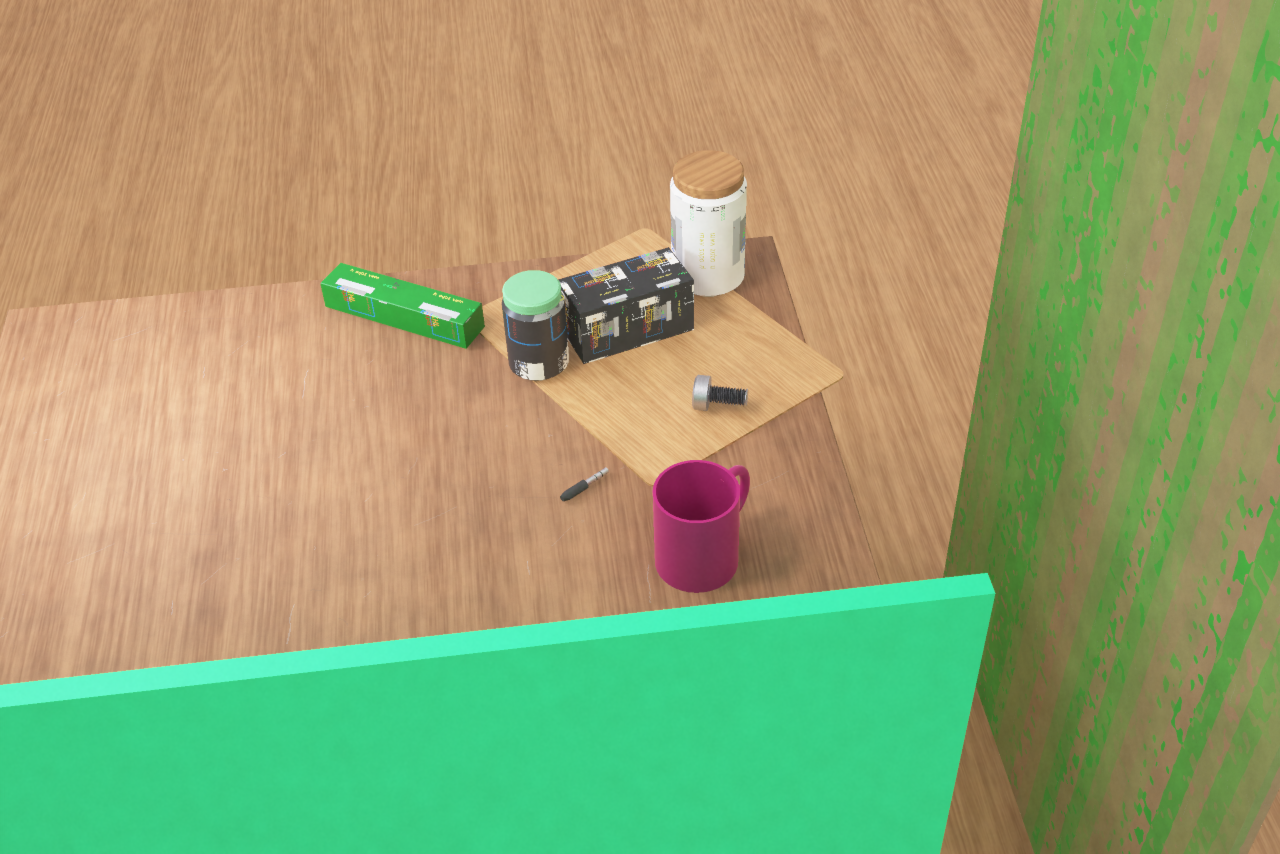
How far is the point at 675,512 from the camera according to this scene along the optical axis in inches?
57.16

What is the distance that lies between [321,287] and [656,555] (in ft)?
1.85

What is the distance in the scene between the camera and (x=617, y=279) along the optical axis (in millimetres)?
1652

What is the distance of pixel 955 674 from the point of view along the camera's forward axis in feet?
3.81

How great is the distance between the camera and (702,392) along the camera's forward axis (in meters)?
1.58

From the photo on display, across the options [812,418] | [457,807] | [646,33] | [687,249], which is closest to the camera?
[457,807]

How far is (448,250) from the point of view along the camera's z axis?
9.989ft

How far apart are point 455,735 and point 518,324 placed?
56.7cm

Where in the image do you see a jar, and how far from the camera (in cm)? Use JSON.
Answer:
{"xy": [535, 325], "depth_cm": 158.3}

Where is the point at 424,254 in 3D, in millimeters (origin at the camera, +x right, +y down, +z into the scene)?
(-440, -352, 3037)

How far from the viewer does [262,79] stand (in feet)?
11.66

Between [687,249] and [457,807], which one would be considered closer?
[457,807]

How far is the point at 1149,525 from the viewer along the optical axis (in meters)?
1.52

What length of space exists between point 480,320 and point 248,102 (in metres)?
2.03

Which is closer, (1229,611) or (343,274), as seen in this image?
(1229,611)

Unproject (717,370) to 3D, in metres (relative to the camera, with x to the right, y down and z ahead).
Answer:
(0.086, -0.063, 1.649)

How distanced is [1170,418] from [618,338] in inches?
23.09

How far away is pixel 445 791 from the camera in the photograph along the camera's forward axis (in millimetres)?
1185

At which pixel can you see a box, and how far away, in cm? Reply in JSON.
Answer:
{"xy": [628, 304], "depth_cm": 163.2}
